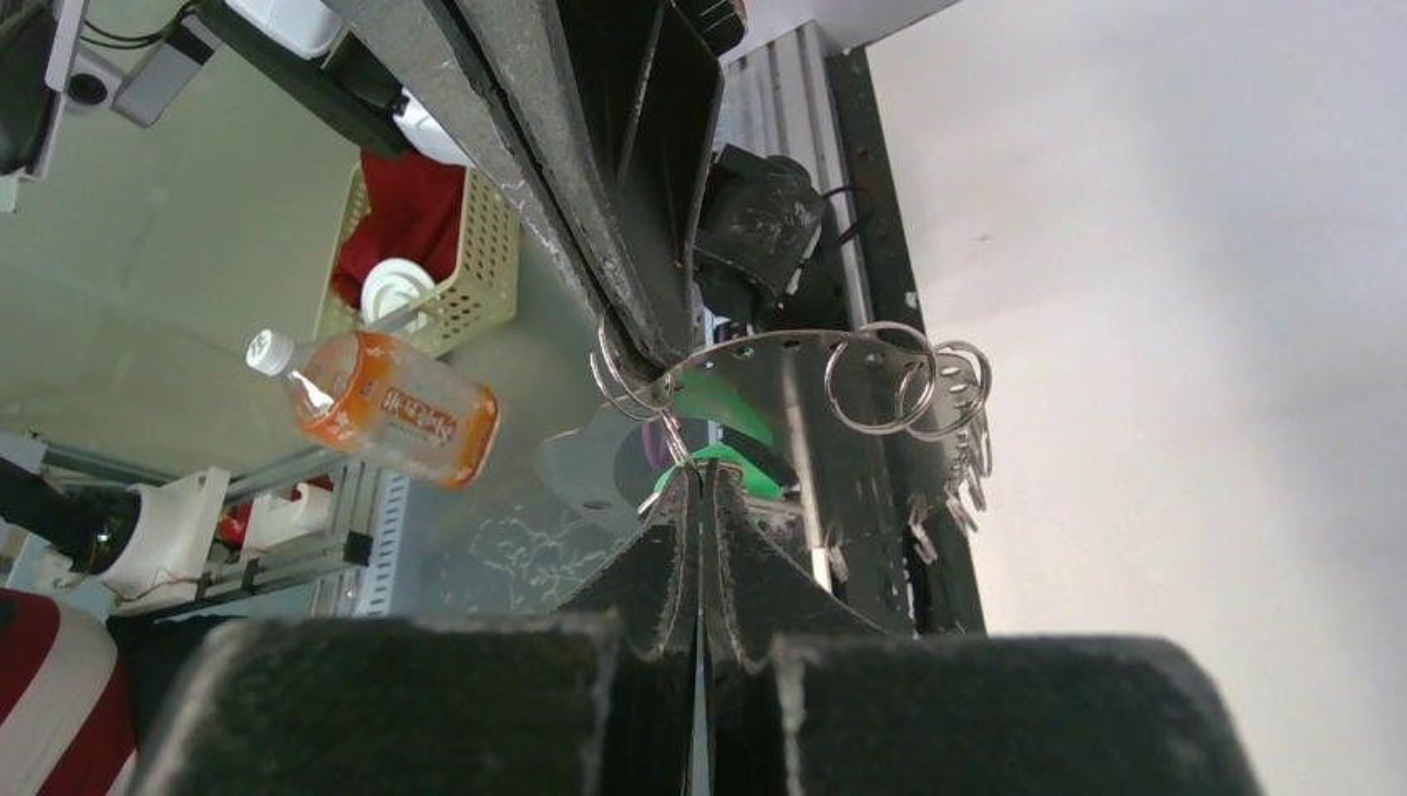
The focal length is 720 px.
[request] For a two-finger grasp, how wide is the bottle @ [389, 407] in centimeters? Roughly is fine.
[reply] 9
[request] The length of the bottle @ [389, 407] is what in centimeters? Roughly is fine.
[reply] 20
[request] So how far away from us is the bottle @ [389, 407] in this picture in centimeters? Roughly is fine.
[reply] 55
